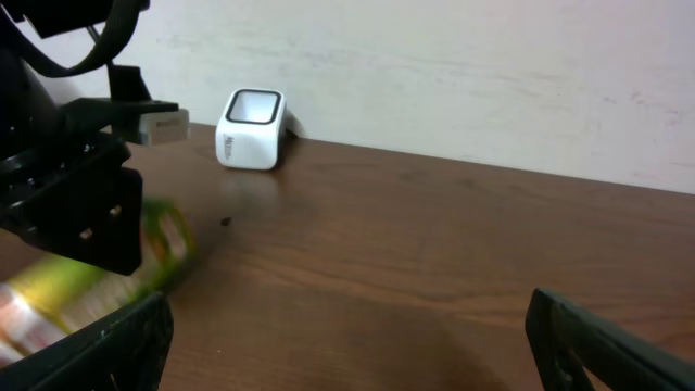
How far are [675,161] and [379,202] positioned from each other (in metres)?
0.47

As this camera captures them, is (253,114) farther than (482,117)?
No

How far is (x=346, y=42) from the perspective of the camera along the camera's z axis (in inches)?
21.13

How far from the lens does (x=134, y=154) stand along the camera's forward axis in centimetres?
52.6

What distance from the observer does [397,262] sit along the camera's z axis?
36.1 centimetres

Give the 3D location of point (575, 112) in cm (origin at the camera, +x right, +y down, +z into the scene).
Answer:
(34.5, -12.2, 52.3)

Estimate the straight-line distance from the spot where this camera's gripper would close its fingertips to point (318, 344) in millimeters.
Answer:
198

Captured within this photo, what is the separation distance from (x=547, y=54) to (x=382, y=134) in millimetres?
263

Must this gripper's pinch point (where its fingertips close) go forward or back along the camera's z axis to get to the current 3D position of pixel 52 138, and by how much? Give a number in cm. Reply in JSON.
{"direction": "forward", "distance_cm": 9.0}

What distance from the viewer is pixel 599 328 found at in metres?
0.07

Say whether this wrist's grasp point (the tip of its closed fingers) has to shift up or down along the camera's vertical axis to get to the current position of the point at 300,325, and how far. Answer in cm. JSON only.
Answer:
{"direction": "down", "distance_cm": 7.2}

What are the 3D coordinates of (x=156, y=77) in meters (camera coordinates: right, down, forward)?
(-0.334, -0.208, 0.624)

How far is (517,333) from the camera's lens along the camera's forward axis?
0.968ft

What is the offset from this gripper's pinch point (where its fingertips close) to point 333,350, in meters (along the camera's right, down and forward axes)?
(-0.008, 0.085, 0.175)

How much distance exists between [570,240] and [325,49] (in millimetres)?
431

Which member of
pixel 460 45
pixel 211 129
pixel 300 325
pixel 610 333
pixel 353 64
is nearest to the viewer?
pixel 610 333

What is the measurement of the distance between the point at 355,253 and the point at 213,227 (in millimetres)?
160

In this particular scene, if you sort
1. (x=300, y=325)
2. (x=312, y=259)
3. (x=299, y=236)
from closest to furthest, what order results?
(x=300, y=325)
(x=312, y=259)
(x=299, y=236)

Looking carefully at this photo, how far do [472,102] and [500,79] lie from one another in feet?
0.16

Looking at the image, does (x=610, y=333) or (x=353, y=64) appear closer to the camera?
(x=610, y=333)

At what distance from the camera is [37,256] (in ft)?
1.08

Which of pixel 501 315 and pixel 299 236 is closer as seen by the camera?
pixel 501 315

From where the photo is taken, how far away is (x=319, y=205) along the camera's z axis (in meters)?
0.44

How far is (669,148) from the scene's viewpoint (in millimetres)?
522

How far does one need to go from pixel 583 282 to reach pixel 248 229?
354mm

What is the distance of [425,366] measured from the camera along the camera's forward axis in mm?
263

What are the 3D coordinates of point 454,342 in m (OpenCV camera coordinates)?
(0.089, 0.120, 0.283)
